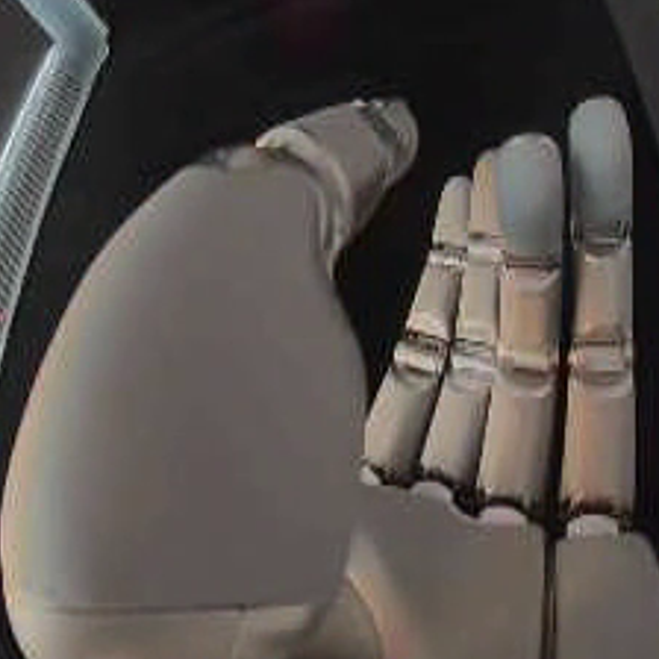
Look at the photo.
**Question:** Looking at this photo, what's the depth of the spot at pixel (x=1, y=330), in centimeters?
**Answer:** 111.1 centimeters.

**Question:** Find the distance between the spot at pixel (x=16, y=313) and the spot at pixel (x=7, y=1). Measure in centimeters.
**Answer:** 93.5 centimeters.

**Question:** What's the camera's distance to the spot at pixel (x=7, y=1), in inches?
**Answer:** 38.3 inches.

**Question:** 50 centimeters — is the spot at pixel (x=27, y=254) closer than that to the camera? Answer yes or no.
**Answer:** No.

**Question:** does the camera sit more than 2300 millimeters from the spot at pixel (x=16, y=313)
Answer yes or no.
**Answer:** No.

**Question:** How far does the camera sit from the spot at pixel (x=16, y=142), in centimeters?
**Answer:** 110.1 centimeters.

